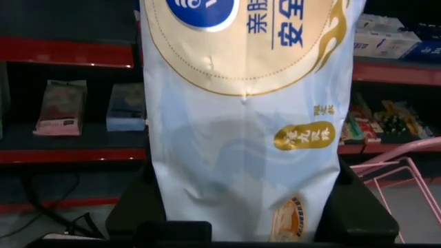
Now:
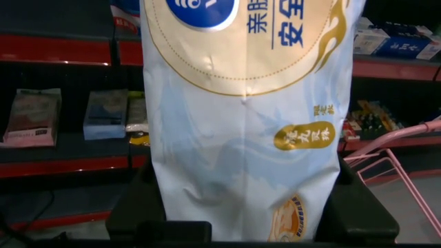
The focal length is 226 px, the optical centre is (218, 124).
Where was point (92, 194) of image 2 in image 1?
[113, 180]
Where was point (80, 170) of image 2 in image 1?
[102, 159]
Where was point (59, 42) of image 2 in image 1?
[86, 46]
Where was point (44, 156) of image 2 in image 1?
[71, 145]
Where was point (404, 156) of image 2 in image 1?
[430, 160]
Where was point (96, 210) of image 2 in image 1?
[116, 195]
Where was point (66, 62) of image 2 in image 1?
[92, 64]
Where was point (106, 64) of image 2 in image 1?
[129, 66]
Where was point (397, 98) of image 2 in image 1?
[426, 99]
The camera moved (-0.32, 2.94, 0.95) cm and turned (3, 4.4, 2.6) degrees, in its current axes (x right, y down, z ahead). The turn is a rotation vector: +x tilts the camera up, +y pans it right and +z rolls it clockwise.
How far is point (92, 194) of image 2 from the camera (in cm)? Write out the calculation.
In image 1: (113, 180)
Lens distortion: small
Without the rotation = (113, 180) rotated by (-3, -4.4, -2.6) degrees = (92, 201)
Parallax in y = 201 - 194 = 7 px, too small to triangulate
Estimated depth: about 97.0 cm
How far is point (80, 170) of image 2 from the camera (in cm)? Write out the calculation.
In image 1: (102, 159)
Lens distortion: small
Without the rotation = (102, 159) rotated by (-3, -4.4, -2.6) degrees = (80, 179)
Parallax in y = 179 - 170 = 9 px, too small to triangulate
Estimated depth: about 68.7 cm
